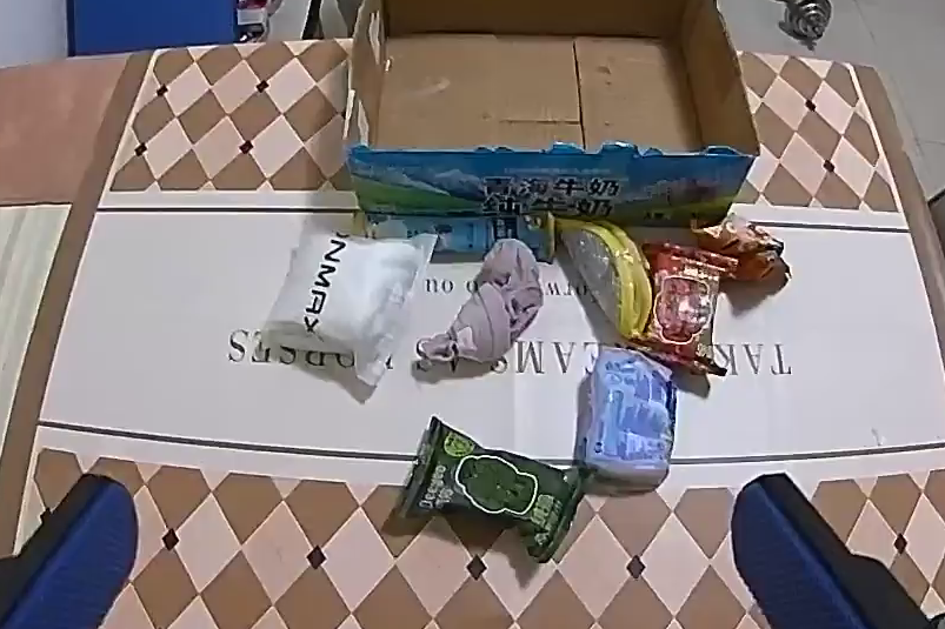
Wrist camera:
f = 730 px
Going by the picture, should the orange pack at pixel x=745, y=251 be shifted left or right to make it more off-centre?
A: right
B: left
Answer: A
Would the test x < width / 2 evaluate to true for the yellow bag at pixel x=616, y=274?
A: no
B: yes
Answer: A
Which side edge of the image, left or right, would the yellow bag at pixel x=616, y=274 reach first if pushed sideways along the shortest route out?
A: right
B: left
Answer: A
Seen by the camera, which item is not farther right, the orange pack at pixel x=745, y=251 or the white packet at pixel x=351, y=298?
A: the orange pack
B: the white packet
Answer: B
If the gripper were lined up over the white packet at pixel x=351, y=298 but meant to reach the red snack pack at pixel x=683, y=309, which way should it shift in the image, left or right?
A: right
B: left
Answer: A
